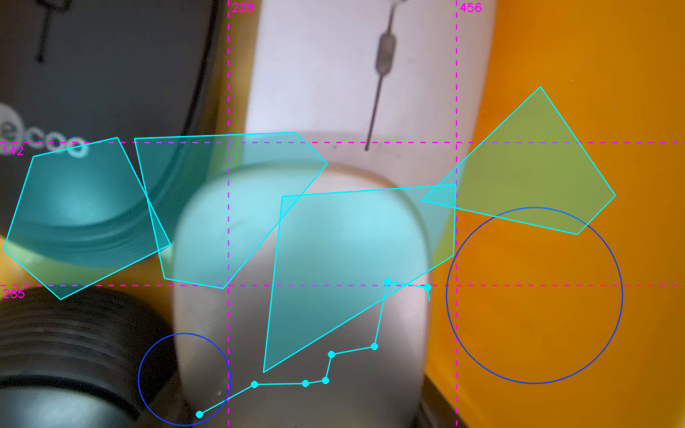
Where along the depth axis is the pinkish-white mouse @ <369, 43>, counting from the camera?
72 mm
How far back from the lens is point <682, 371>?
59 mm
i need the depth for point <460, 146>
83 mm
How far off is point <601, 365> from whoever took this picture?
70 mm
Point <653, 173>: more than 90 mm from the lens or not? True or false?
false
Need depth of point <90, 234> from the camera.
67 mm
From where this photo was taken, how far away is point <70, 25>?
58 mm
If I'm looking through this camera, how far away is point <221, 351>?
71 mm
